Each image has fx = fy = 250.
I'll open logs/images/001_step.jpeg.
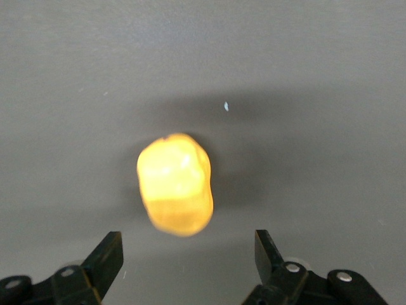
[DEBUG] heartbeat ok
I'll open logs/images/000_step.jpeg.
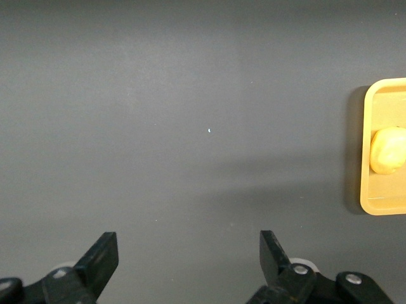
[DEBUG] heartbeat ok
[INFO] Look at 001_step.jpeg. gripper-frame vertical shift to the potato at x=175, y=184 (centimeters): up 3.7
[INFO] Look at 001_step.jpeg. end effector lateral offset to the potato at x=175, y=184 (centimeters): left 1.3
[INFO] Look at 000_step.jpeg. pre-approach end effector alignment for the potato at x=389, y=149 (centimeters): right 34.1 / up 4.7
